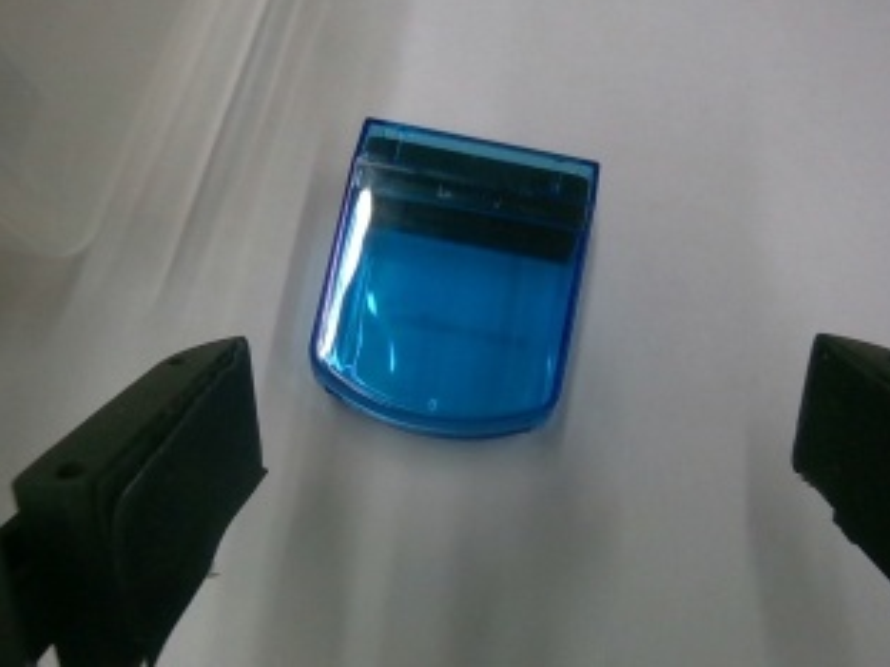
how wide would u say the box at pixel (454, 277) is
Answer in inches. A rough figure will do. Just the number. 2
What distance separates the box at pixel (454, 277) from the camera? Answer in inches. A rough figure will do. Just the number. 5
